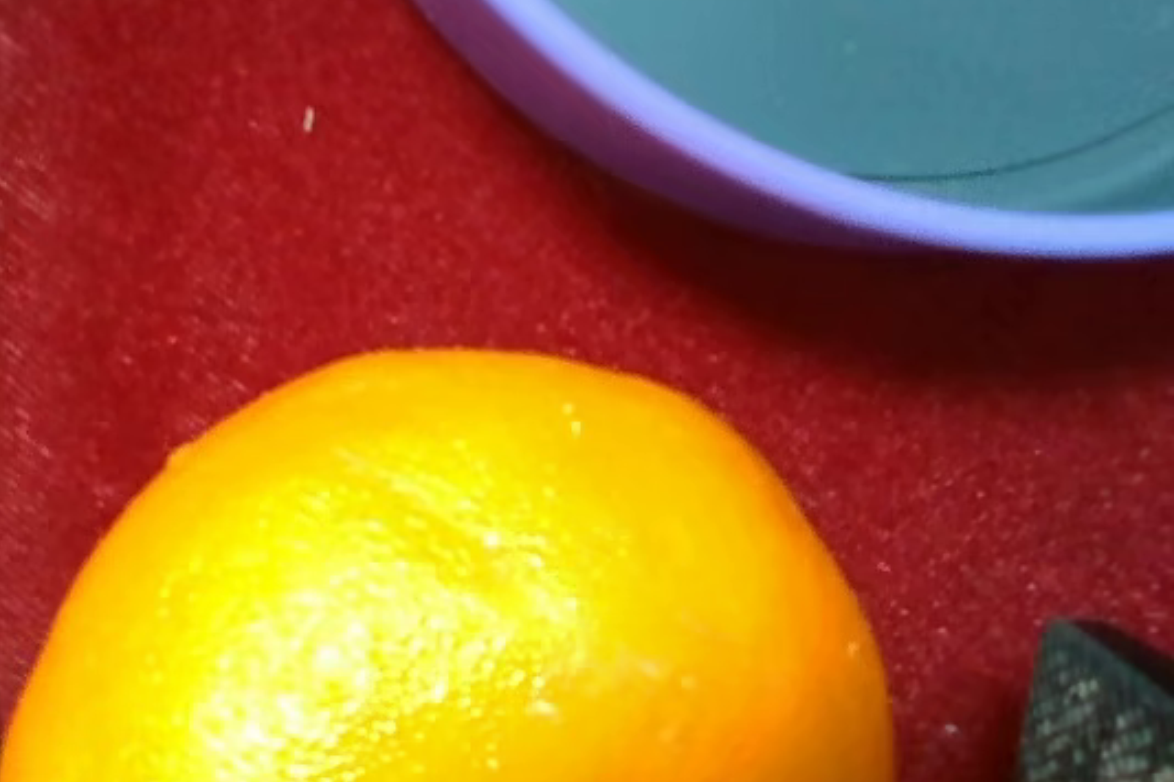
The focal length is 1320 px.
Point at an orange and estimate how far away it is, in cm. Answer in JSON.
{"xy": [473, 633], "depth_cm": 9.2}
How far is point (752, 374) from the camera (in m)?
0.151
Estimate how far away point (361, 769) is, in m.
0.090
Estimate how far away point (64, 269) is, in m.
0.140
